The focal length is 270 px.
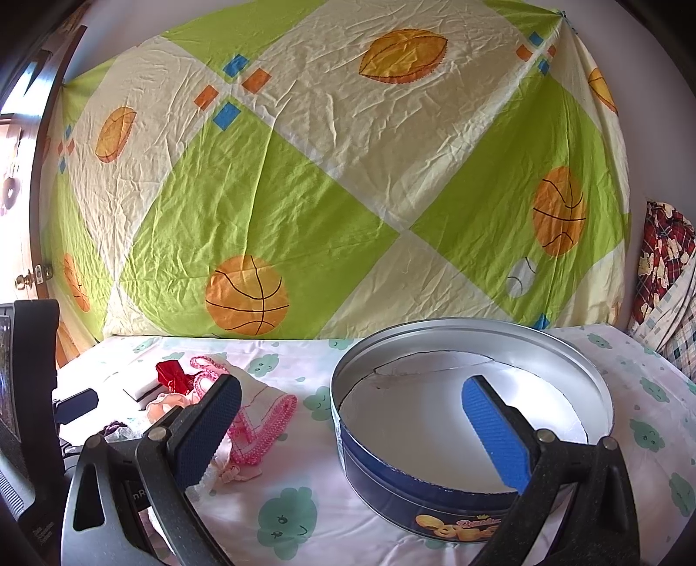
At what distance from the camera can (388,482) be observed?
13.1cm

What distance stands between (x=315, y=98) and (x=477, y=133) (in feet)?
0.801

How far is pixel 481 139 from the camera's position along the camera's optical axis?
312 millimetres

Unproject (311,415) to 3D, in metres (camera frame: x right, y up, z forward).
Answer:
(-0.044, -0.126, 0.271)

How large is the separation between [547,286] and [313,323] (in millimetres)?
429

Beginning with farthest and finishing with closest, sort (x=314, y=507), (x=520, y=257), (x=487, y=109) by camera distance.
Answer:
(x=520, y=257), (x=487, y=109), (x=314, y=507)

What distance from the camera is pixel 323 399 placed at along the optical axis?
0.297 m

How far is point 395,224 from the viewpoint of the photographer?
1.207ft

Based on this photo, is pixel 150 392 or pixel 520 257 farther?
pixel 520 257

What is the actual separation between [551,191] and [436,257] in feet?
0.836

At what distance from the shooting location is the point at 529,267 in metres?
0.386

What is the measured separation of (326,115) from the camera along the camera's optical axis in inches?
12.26

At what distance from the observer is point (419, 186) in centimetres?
34.5

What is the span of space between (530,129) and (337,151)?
0.337 metres

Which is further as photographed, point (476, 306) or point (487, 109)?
point (476, 306)

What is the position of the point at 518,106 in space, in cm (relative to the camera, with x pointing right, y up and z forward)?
(27.4, 31.6, 28.4)

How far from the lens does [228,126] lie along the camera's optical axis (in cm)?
31.3

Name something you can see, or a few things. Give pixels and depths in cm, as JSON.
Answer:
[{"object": "round blue tin", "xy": [435, 492], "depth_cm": 11.0}, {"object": "basketball-print sheet", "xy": [305, 174], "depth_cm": 33.9}]
